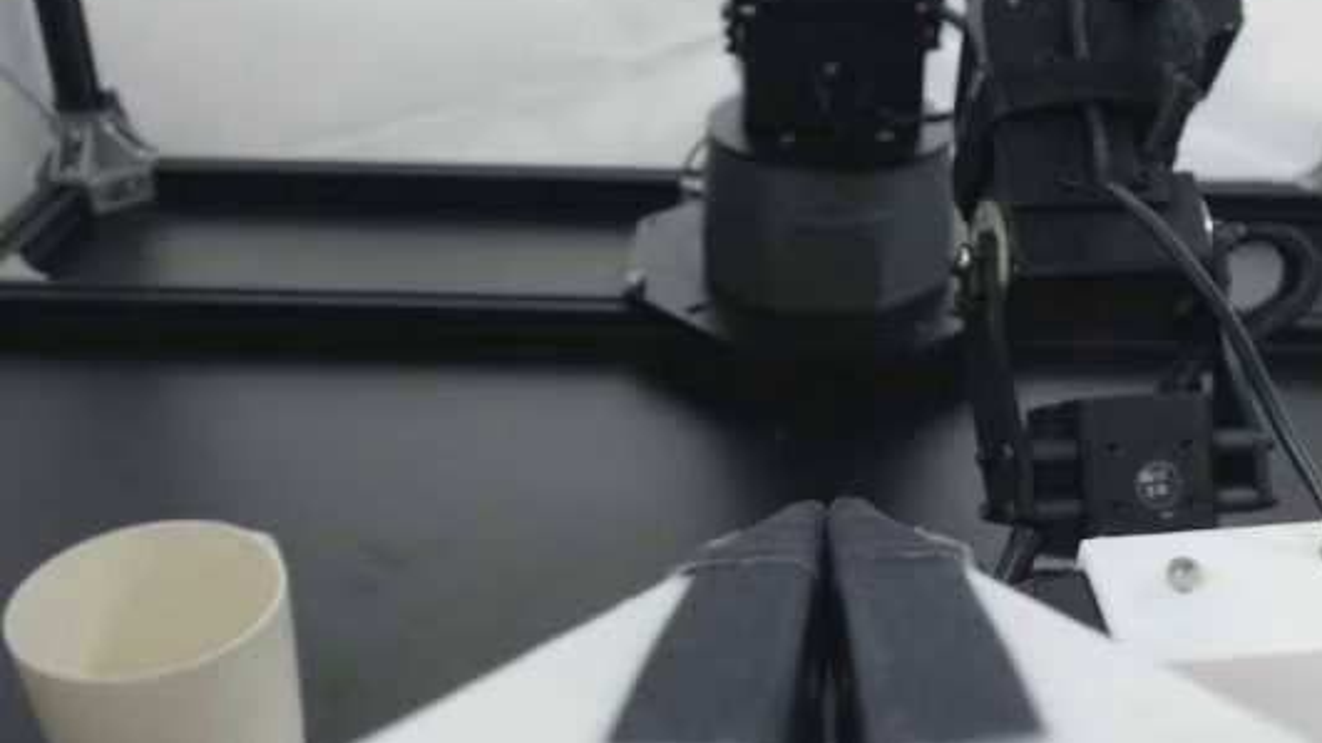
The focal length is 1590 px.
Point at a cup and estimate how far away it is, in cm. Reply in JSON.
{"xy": [152, 634], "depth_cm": 48.5}
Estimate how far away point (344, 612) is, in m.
0.574
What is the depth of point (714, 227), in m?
0.746
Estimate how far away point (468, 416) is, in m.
0.695
